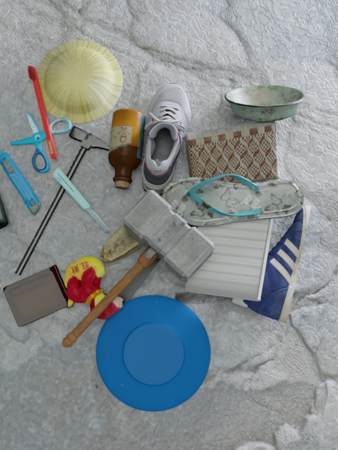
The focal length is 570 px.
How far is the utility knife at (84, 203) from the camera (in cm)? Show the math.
Edge pixels: (54, 170), (107, 231)
True size parallel to the image plane ≈ 16.4 cm
Size in the image = sqrt((107 - 54)^2 + (231 - 170)^2) = 81 px
Depth = focal length * true size / size in the image = 570 * 16.4 / 81 = 115.4 cm
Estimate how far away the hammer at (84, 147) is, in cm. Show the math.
Edge pixels: (105, 142), (15, 271)
True size parallel to the image plane ≈ 32.3 cm
Size in the image = sqrt((105 - 15)^2 + (271 - 142)^2) = 157 px
Depth = focal length * true size / size in the image = 570 * 32.3 / 157 = 117.3 cm
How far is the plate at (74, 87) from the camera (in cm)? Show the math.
Edge pixels: (37, 78), (123, 78)
True size parallel to the image plane ≈ 17.8 cm
Size in the image = 123 - 37 = 86 px
Depth = focal length * true size / size in the image = 570 * 17.8 / 86 = 118.0 cm
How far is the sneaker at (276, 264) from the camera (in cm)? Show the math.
Edge pixels: (310, 206), (236, 303)
True size parallel to the image plane ≈ 23.9 cm
Size in the image = sqrt((310 - 236)^2 + (303 - 206)^2) = 122 px
Depth = focal length * true size / size in the image = 570 * 23.9 / 122 = 111.7 cm
